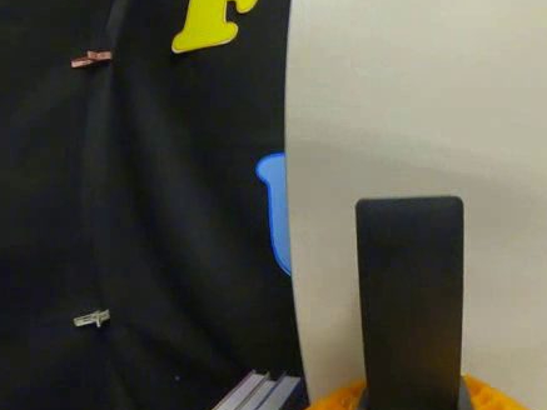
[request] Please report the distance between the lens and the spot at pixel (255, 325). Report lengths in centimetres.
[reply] 85.8cm.
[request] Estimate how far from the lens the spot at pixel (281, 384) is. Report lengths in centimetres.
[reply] 54.4cm.
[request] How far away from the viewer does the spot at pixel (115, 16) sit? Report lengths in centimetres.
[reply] 94.2cm.
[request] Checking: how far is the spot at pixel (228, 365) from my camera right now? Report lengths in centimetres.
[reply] 90.0cm.
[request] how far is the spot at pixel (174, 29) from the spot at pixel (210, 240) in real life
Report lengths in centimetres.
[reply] 56.0cm.
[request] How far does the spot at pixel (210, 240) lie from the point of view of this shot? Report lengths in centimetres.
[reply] 86.3cm.
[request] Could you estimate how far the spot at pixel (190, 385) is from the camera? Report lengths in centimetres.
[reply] 93.1cm.
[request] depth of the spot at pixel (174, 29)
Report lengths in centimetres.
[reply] 87.9cm.
